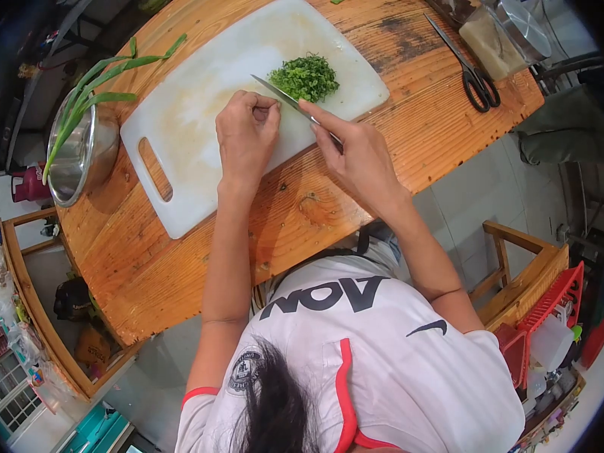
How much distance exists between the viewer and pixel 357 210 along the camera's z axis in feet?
1.016

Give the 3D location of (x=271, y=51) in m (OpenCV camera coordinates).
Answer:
(-0.041, -0.252, 0.261)

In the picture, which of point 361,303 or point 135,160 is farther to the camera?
point 135,160

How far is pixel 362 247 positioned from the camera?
0.392m

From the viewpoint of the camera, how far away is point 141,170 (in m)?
0.314

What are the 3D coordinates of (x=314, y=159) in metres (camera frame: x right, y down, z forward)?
(0.017, -0.089, 0.303)

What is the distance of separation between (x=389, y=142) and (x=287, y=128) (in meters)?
0.140

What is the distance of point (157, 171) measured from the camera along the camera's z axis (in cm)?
32.0

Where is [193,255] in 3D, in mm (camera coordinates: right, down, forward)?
(-176, 47, 345)

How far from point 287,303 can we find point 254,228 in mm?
125

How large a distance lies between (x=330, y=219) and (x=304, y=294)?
0.361 feet

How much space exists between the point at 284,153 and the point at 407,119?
0.594ft

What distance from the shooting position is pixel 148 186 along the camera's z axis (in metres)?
0.316

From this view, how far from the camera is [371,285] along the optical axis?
0.238 metres

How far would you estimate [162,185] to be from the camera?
327 millimetres

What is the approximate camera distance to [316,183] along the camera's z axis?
0.308 metres

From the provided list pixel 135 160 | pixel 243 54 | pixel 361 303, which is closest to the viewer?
pixel 361 303

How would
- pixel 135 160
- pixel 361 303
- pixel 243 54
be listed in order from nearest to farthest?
pixel 361 303
pixel 243 54
pixel 135 160

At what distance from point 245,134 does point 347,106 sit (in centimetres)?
14.1

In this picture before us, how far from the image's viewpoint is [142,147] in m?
0.313

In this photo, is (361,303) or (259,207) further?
(259,207)

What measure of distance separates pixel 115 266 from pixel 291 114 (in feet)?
1.491
